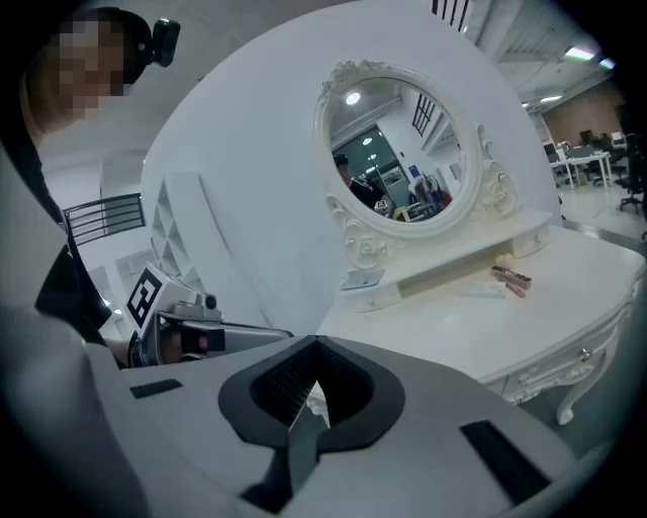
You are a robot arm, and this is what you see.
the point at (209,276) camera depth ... 74.8 centimetres
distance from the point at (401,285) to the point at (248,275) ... 83.4 centimetres
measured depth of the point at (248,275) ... 89.1 centimetres
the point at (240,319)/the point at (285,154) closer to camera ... the point at (285,154)
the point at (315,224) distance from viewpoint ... 64.2 centimetres
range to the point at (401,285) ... 46.2 centimetres
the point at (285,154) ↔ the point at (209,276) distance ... 75.2 centimetres
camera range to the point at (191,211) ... 74.5 centimetres
